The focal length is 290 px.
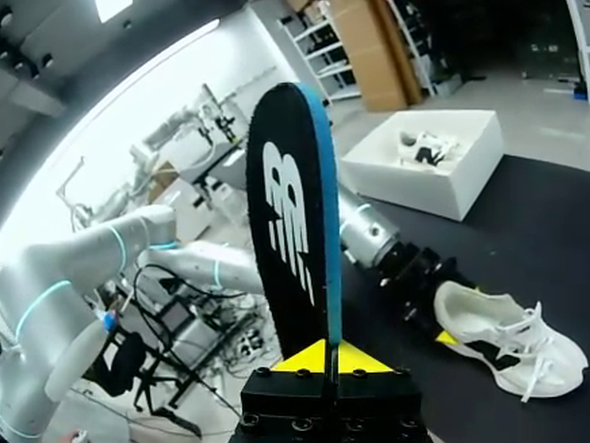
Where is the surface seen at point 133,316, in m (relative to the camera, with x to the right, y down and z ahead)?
(-1.438, 0.784, 2.121)

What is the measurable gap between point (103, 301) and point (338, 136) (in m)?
3.253

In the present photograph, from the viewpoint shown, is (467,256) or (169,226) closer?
(467,256)

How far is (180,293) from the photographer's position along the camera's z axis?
2240mm

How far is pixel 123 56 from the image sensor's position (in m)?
3.337

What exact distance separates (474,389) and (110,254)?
680mm

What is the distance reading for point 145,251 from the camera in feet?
2.005

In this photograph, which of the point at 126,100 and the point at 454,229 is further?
the point at 126,100

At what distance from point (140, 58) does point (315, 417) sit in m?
4.987

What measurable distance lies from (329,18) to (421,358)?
431.0cm

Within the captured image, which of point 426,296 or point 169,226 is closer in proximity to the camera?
point 426,296

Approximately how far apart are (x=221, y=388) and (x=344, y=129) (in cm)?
336.3

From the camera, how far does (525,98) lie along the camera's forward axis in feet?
6.711

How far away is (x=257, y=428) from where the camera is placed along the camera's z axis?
0.066 m

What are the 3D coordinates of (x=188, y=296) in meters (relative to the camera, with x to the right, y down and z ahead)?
(-0.915, 0.610, 2.264)

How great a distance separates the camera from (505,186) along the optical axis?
577 millimetres

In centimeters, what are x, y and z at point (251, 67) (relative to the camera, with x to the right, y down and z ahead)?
(-81.9, -262.1, 436.2)

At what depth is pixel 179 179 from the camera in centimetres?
392.3

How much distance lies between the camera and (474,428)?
28.2 centimetres

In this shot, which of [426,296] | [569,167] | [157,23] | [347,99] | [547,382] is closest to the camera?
[547,382]

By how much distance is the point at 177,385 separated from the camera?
1800mm

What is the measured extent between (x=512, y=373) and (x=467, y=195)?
16.60 inches

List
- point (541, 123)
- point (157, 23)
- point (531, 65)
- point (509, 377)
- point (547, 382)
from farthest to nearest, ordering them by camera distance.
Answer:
point (157, 23) > point (531, 65) > point (541, 123) > point (509, 377) > point (547, 382)
